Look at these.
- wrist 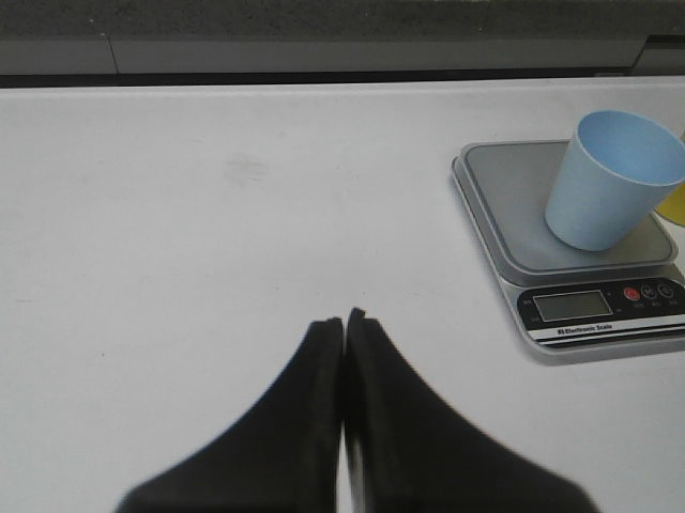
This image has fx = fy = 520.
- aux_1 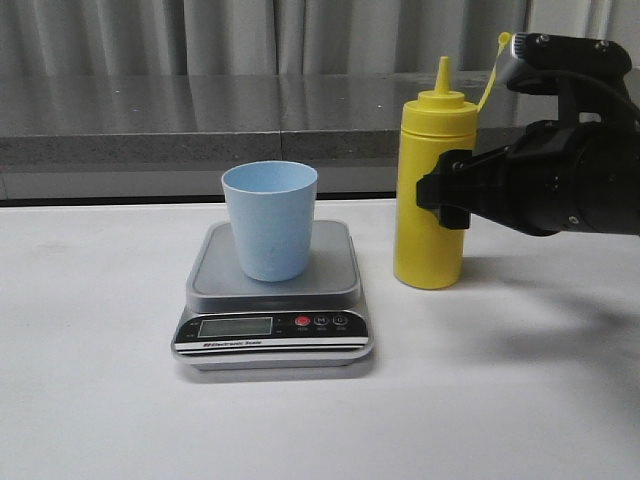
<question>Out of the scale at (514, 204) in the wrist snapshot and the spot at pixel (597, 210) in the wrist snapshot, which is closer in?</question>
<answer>The spot at pixel (597, 210) in the wrist snapshot.</answer>
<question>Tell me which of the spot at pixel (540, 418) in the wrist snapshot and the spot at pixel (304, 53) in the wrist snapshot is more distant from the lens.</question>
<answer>The spot at pixel (304, 53) in the wrist snapshot.</answer>
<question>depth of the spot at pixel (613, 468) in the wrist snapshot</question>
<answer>0.330m.</answer>
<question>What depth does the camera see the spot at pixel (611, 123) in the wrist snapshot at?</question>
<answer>0.378m.</answer>
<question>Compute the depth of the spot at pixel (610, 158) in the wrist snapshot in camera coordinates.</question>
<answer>0.391m.</answer>
